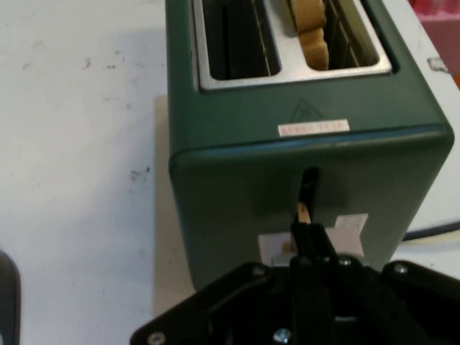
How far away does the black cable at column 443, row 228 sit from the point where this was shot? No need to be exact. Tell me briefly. Depth: 333 millimeters.
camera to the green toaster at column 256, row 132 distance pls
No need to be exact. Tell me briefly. I'd estimate 190 millimeters.
